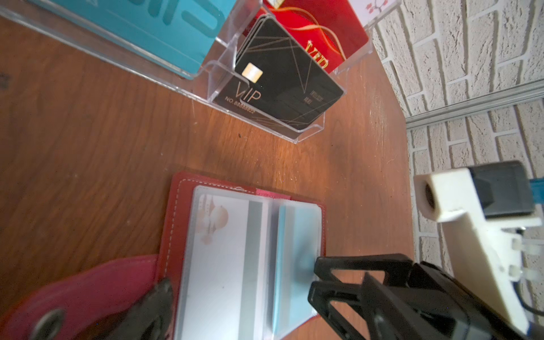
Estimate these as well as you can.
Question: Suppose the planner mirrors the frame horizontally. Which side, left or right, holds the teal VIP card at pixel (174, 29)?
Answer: right

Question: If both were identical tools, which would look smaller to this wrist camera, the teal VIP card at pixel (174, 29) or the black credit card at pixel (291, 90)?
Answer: the black credit card

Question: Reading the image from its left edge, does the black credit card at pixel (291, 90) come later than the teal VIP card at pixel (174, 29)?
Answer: yes

